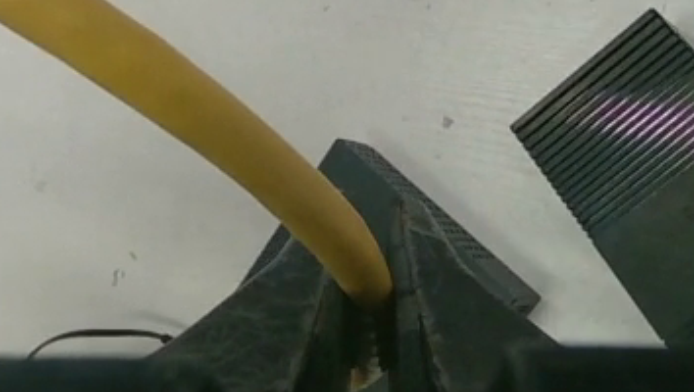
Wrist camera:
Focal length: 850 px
z offset the point at (79,110) from the point at (522,110) (centimetres) = 15
depth order the point at (434,10) vs the point at (602,314) - farther = point at (434,10)
excess range of the point at (222,14) relative to the point at (318,304) (centimetres) = 33
